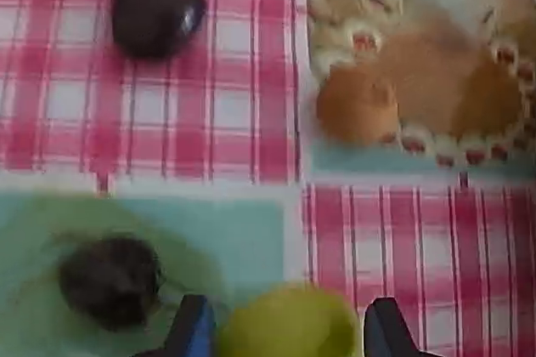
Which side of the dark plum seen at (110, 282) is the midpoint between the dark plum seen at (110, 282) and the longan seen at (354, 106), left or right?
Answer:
right
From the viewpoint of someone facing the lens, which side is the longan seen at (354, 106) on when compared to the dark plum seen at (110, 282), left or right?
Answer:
left
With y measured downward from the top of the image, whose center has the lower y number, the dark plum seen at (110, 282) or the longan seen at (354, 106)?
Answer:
the longan
